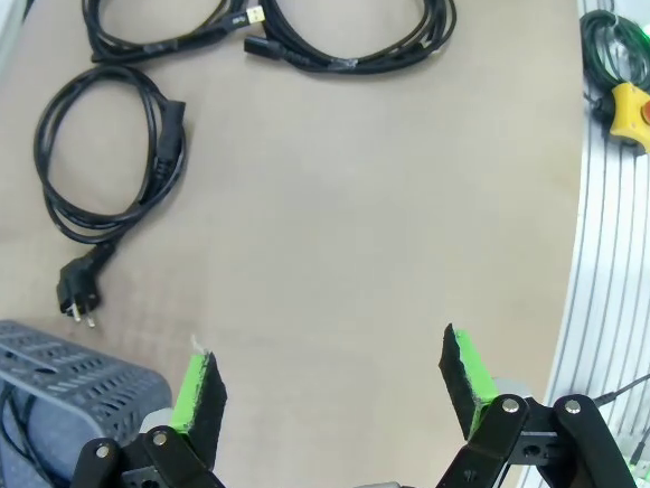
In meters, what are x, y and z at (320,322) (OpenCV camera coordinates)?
(-0.004, 0.059, 0.301)

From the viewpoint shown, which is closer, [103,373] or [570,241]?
[103,373]

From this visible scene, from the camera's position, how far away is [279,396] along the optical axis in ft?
0.978

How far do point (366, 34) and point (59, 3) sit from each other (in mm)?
334

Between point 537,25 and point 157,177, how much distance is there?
0.372m

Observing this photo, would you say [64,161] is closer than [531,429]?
No

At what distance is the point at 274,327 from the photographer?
301mm

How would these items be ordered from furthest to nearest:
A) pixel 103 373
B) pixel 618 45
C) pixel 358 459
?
pixel 618 45, pixel 358 459, pixel 103 373

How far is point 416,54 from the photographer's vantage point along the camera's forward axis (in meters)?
0.301

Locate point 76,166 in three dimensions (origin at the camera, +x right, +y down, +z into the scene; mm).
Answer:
(-219, -69, 307)

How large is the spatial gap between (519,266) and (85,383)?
0.333m

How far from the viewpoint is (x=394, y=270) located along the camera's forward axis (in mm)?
304

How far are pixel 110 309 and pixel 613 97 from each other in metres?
0.644

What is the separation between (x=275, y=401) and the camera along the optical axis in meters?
0.298

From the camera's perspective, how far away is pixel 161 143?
280 millimetres

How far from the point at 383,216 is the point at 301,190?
0.213 feet

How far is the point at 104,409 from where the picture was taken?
19.7 cm

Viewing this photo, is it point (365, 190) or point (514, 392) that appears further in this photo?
point (365, 190)

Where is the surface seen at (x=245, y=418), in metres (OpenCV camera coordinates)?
(-0.064, 0.137, 0.297)

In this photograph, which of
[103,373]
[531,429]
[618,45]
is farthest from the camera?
[618,45]

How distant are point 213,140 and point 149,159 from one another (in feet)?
0.175

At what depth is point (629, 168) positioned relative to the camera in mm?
459

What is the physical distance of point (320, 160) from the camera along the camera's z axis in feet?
1.011
